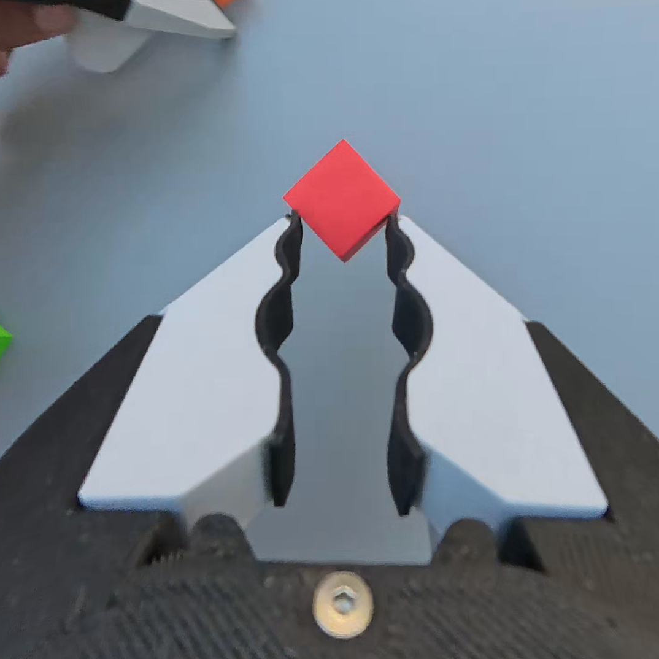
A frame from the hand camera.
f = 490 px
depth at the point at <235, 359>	8.6 cm
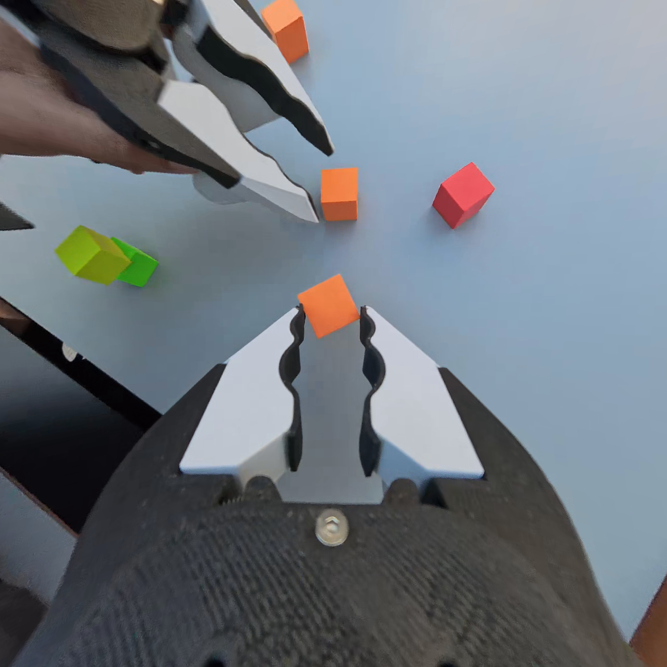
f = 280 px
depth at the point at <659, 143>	19.8 cm
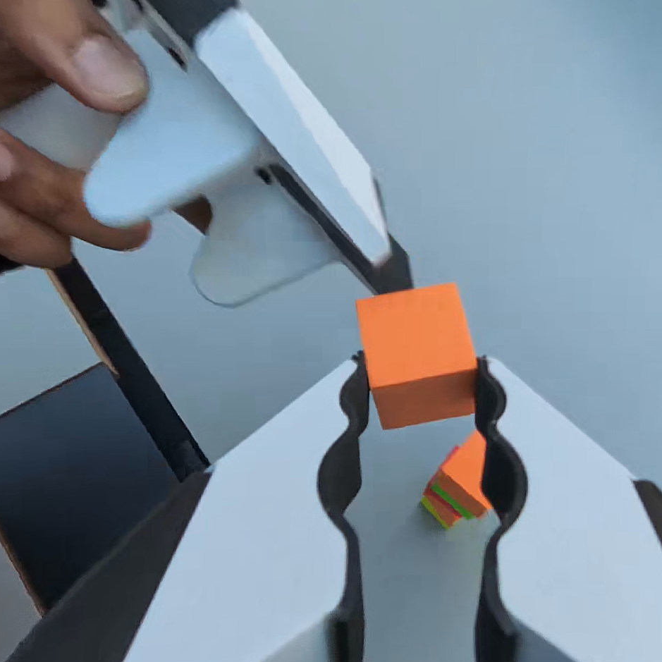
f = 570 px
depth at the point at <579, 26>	52.9 cm
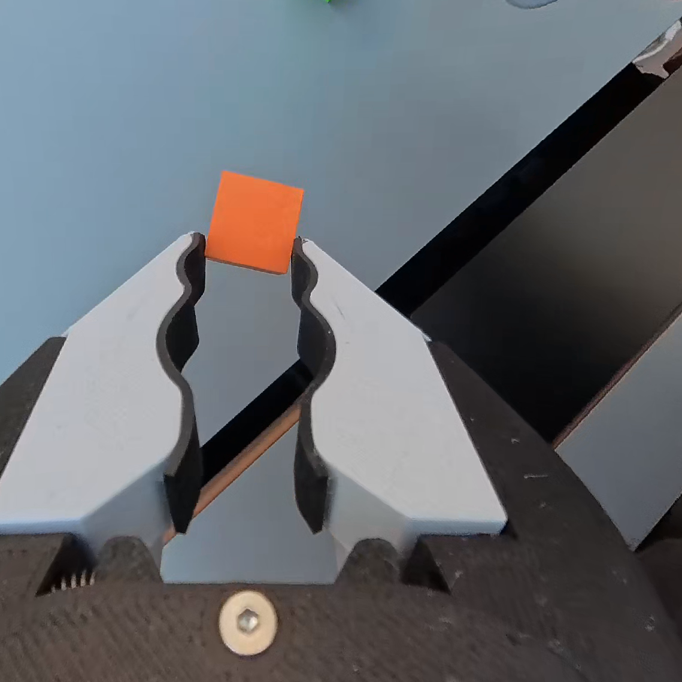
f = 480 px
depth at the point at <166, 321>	9.3 cm
